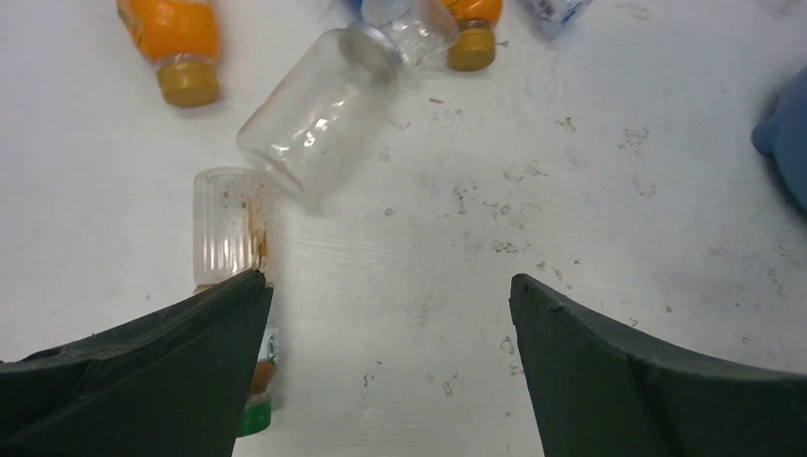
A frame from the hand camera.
Question: I need the approach-axis distance from the fingertips to the orange bottle located at column 172, row 26.
Answer: 8.2 inches

Question: Relative to the TCP, is the orange bottle located at column 172, row 26 off to the right? True or false?
Answer: false

